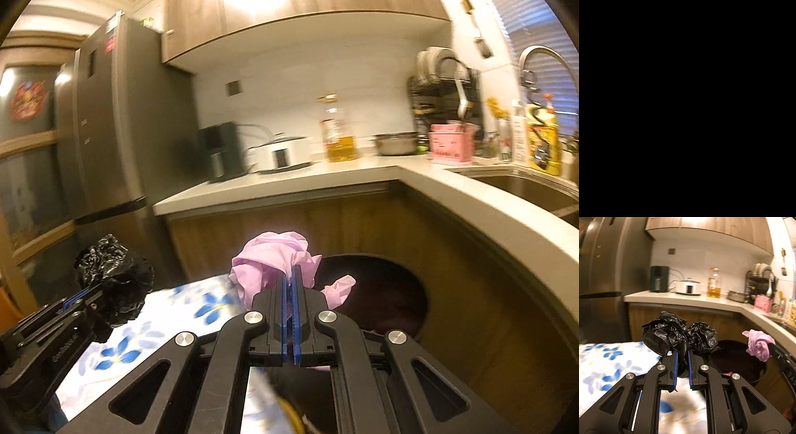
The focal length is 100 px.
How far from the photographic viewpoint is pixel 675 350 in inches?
4.04

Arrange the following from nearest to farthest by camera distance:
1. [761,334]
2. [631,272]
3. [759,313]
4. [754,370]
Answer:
[761,334]
[754,370]
[759,313]
[631,272]

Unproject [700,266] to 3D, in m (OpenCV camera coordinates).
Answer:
(0.169, -0.744, 1.131)

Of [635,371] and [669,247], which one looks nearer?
[635,371]

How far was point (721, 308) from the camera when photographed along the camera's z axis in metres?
0.76

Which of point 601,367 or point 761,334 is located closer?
point 761,334

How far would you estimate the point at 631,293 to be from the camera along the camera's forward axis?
828mm

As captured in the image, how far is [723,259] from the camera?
1.08 m

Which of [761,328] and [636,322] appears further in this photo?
[636,322]

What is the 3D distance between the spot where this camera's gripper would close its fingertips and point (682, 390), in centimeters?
19.9

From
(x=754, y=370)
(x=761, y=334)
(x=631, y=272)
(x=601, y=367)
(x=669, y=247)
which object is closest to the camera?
(x=761, y=334)

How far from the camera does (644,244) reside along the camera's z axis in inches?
30.88

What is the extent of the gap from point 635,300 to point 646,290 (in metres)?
0.47

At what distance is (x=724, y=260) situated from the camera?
1.08 m

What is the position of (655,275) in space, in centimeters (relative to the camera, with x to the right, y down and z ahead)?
(-34.1, -53.9, 95.3)

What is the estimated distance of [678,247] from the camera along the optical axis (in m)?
1.03

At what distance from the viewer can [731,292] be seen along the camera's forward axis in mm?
1066

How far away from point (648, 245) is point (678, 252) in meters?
0.41

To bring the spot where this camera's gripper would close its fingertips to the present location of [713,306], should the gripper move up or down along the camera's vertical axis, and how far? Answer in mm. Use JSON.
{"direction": "up", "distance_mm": 176}

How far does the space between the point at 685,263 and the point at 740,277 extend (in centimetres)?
77.7

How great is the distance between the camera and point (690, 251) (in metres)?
1.05

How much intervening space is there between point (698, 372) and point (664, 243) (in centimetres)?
148.8

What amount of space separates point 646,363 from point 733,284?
135.6 centimetres

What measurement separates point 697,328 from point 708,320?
71.6cm

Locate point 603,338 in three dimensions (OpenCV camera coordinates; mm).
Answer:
(-853, 133, 764)

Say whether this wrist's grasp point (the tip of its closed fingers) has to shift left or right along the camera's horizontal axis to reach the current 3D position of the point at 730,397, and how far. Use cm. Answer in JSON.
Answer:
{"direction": "right", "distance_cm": 3.6}

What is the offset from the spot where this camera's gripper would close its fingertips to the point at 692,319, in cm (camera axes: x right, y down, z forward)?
(4.3, -8.0, 68.7)
